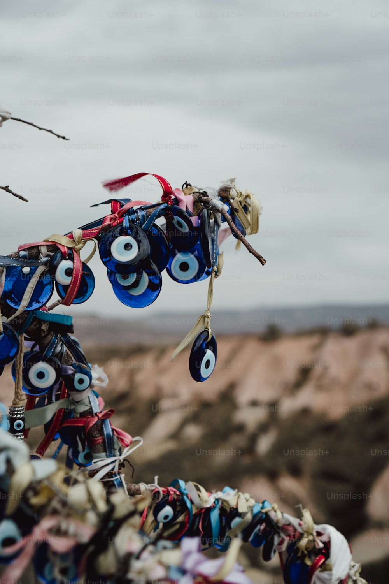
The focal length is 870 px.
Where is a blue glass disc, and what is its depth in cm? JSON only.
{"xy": [65, 277], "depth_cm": 103.7}
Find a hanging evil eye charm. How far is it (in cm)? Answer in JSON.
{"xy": [205, 236], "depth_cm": 109.5}
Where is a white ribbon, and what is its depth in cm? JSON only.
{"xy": [112, 461], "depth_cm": 112.0}
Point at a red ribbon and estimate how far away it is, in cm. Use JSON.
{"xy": [53, 425], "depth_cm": 114.9}
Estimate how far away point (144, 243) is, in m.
1.047
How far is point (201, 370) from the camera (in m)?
1.108
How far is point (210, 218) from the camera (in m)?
1.119
